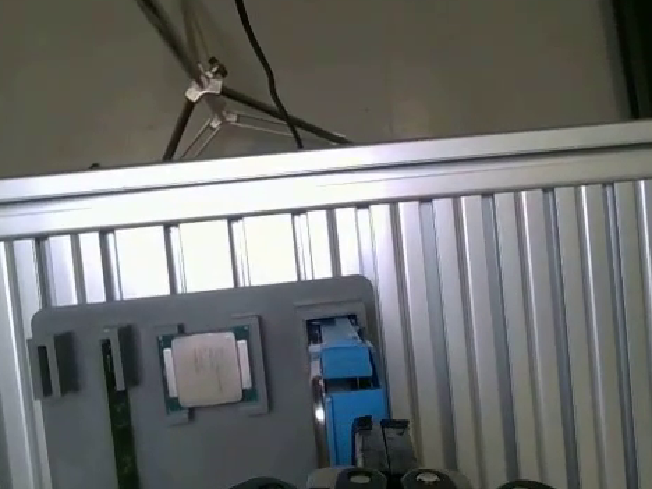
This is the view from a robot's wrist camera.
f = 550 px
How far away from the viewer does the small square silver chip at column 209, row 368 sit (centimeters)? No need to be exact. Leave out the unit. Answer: 32
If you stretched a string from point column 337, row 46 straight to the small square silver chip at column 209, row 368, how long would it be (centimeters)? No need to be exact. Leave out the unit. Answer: 101
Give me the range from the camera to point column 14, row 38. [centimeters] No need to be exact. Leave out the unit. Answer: 119
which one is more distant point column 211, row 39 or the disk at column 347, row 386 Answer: point column 211, row 39
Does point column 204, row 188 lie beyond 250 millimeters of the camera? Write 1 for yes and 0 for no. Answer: 1
